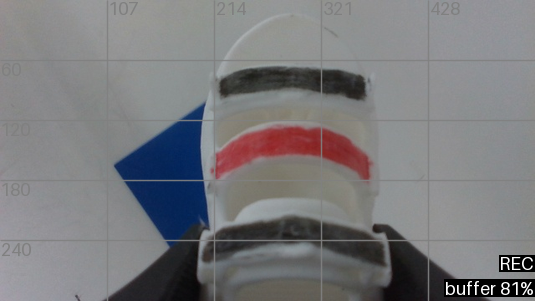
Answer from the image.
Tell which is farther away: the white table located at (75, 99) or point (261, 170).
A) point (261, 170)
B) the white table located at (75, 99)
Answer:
B)
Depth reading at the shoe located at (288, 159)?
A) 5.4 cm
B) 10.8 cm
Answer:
B)
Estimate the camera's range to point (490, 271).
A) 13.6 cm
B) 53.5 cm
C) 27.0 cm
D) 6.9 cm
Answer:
C)
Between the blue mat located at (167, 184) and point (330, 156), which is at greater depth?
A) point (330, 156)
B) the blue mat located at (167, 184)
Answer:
B)
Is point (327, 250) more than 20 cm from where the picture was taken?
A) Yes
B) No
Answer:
B)
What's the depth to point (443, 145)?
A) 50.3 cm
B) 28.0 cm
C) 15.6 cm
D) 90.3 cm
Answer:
B)
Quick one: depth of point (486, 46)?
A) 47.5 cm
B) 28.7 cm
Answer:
B)
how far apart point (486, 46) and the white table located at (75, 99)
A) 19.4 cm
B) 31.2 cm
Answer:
B)
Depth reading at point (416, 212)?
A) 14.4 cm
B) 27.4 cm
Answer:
B)
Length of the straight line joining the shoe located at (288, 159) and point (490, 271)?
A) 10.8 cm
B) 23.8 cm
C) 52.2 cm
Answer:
B)
